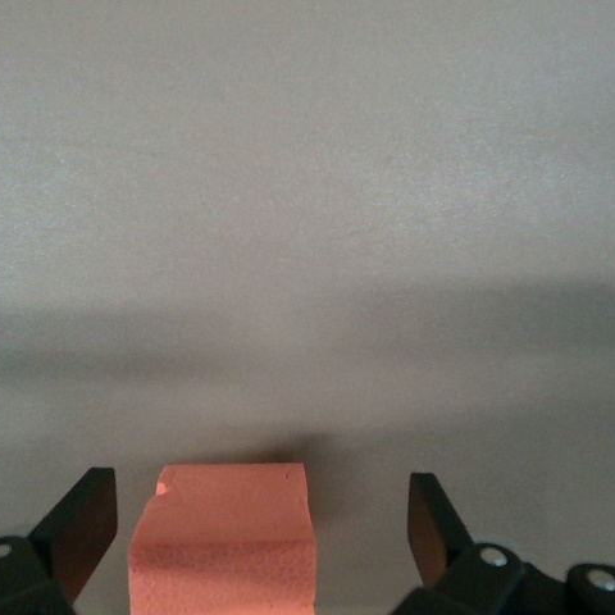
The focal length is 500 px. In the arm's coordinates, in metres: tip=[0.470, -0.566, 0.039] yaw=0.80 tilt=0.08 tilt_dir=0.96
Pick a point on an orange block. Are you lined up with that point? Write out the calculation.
Orange block: pixel (223, 538)
Spot straight below the gripper: (263, 500)
Offset right in the picture ~ -0.013 m
Offset up in the picture ~ -0.004 m
Picture right, in the arm's axes = (cos(yaw), sin(yaw)) = (cos(0.80), sin(0.80)) = (0.697, 0.717)
Picture up, in the arm's axes = (-sin(yaw), cos(yaw)) = (-0.717, 0.697)
Move = offset right * picture right + offset up * picture up = -0.013 * (0.697, 0.717) + (-0.004) * (-0.717, 0.697) = (-0.006, -0.012) m
Target = tip + move = (0.470, -0.566) + (-0.006, -0.012) = (0.464, -0.578) m
Length of the move = sqrt((-0.006)**2 + (-0.012)**2) = 0.013 m
Lined up (within 0.02 m)? 0.013 < 0.02, so yes
